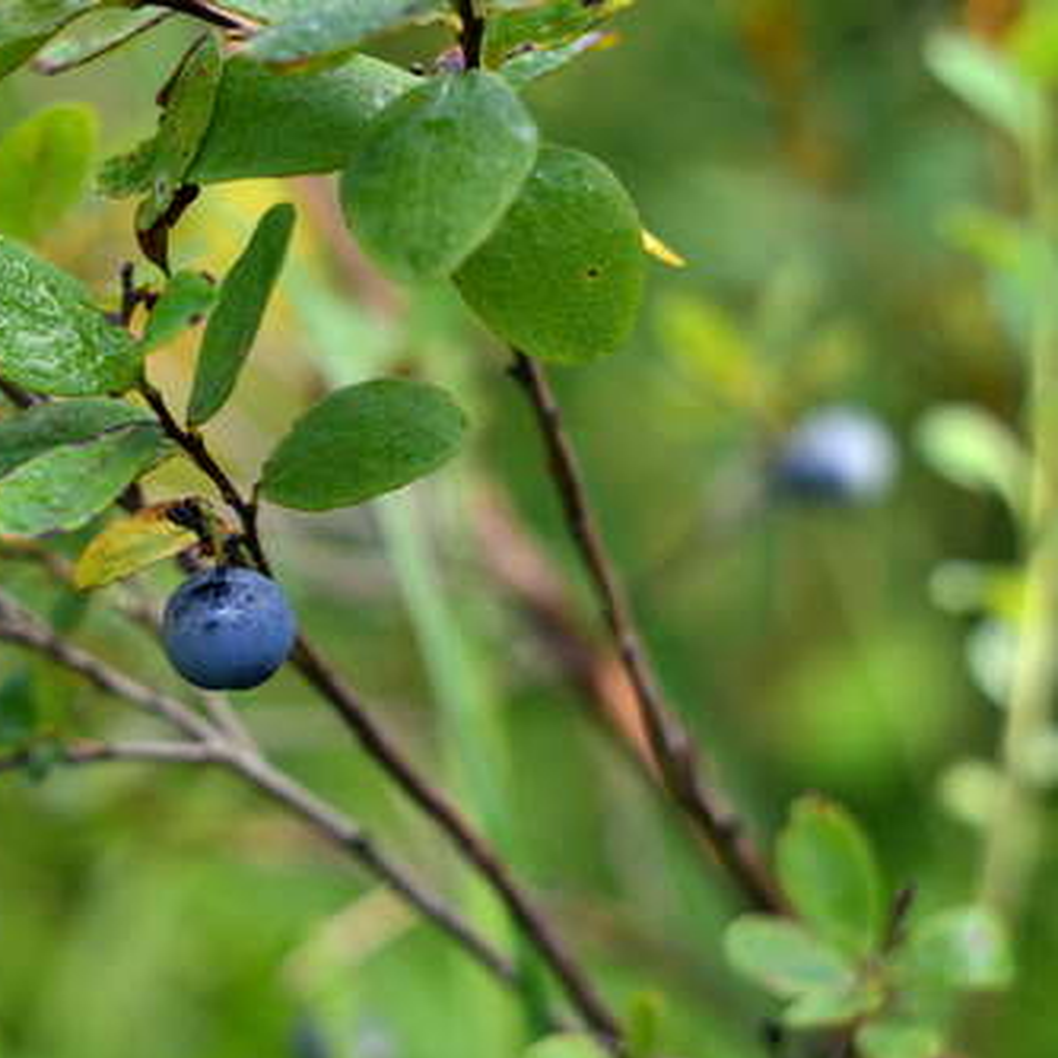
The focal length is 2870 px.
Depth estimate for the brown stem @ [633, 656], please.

22.3 cm

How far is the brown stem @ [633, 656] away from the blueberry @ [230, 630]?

5.1 cm

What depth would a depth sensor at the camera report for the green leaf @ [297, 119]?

17.6 cm

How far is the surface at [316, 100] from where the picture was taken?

17.6 cm

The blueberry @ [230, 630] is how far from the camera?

18.3 cm

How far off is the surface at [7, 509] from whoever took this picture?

17.1 cm

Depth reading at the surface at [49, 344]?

17.6 cm

